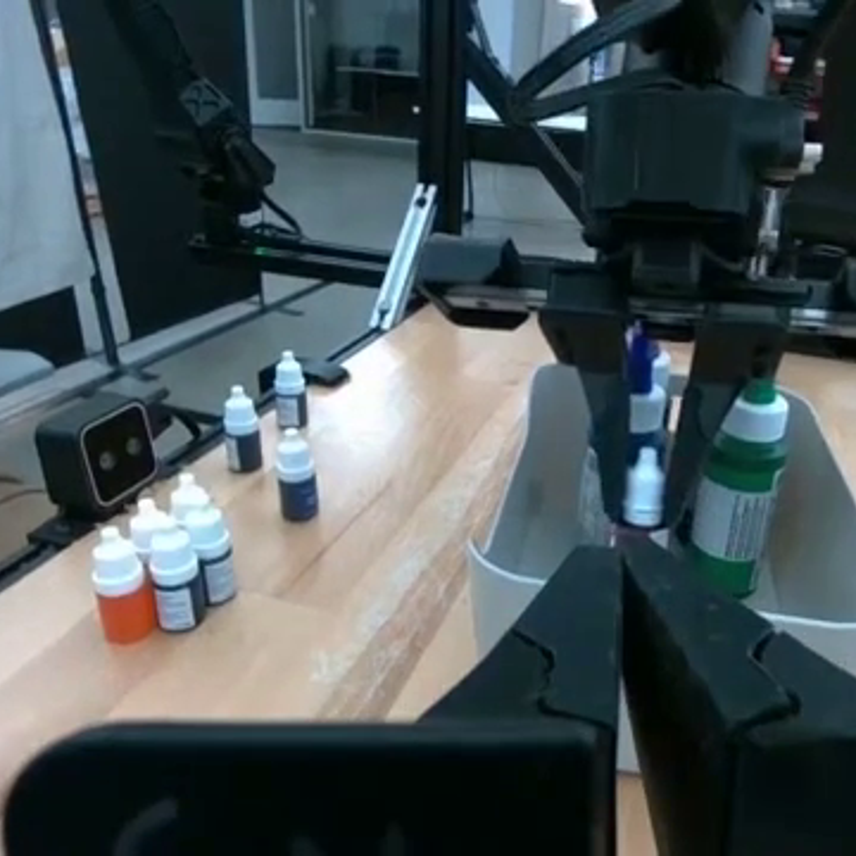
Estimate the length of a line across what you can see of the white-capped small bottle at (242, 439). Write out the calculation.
True size ≈ 4.8 cm
Endpoints: (237, 386), (246, 471)
Size in pixels = sqrt((246 - 237)^2 + (471 - 386)^2) = 85 px
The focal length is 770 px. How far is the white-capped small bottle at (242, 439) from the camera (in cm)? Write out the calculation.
Depth = focal length * true size / size in pixels = 770 * 4.8 / 85 = 43.5 cm
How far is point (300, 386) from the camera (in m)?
0.478
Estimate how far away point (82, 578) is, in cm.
34.1
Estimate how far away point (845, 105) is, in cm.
57.3
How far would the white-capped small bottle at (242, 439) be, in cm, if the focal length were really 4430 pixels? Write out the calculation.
Depth = focal length * true size / size in pixels = 4430 * 4.8 / 85 = 250.2 cm
